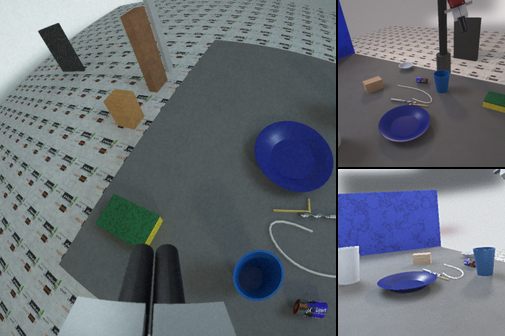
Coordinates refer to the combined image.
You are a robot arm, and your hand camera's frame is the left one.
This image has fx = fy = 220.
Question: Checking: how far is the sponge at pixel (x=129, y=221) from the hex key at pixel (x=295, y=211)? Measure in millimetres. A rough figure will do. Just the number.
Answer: 291

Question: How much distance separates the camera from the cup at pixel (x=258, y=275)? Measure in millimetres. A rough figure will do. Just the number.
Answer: 286

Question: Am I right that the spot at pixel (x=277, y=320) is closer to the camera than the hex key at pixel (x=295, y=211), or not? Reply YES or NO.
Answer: YES

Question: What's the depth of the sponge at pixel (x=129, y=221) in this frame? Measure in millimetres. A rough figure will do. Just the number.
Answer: 361

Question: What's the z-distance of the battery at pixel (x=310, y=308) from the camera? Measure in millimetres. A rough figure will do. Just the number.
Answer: 217

